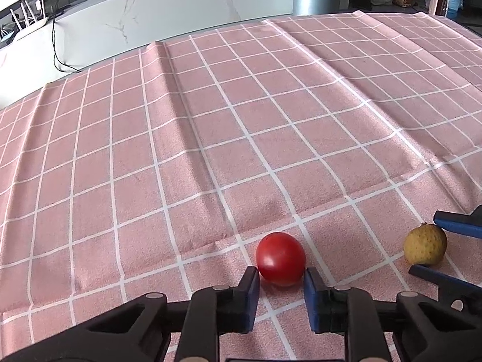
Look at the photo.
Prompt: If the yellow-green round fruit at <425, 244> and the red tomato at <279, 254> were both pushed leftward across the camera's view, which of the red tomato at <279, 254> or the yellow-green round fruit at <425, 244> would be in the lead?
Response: the red tomato

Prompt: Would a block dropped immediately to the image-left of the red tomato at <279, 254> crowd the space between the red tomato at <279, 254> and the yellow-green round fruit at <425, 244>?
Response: no

